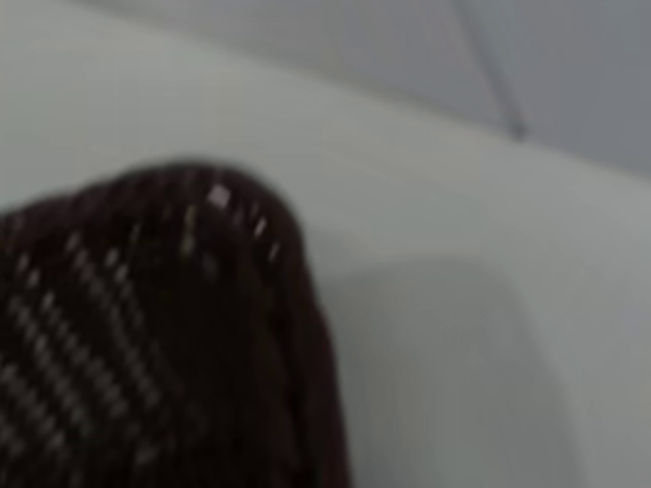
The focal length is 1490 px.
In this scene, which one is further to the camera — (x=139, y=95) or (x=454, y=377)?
(x=139, y=95)

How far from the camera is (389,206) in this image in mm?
489

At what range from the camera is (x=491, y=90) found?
473 mm

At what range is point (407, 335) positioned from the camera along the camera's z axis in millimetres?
456

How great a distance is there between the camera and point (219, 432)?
1.478ft

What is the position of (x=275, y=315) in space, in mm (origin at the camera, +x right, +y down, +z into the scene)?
(-12, 18, 367)

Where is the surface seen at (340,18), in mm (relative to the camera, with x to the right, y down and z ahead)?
(4, -73, 494)

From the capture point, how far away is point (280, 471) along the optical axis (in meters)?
0.330

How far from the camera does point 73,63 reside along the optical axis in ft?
1.951

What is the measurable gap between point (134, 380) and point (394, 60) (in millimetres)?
137

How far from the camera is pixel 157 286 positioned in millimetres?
416

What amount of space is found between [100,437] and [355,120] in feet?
0.468

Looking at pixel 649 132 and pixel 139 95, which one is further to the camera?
pixel 139 95

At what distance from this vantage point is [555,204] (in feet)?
1.528

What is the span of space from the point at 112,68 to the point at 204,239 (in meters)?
0.204

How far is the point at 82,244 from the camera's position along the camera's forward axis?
40.6 cm

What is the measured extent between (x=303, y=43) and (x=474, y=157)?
77 mm

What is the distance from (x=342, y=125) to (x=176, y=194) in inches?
5.16

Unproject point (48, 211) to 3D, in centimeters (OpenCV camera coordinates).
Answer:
(-7.6, -0.9, 40.7)

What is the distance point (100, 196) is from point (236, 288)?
0.051 metres
